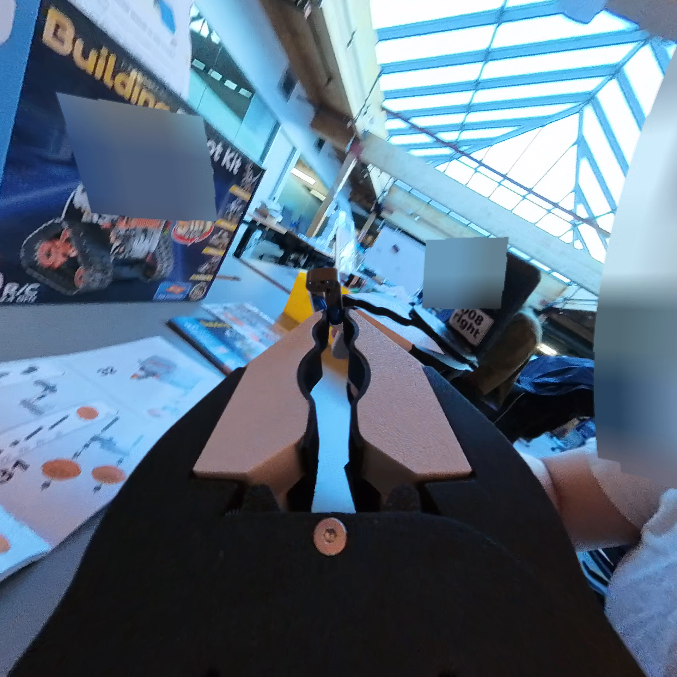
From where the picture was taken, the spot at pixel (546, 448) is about 308 cm away.
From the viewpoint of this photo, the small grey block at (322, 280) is 13 cm away.
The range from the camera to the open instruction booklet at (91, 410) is 20 cm.
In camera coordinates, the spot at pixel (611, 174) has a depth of 484 cm.
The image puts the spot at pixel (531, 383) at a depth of 129 cm.
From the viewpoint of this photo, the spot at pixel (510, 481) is 6 cm away.
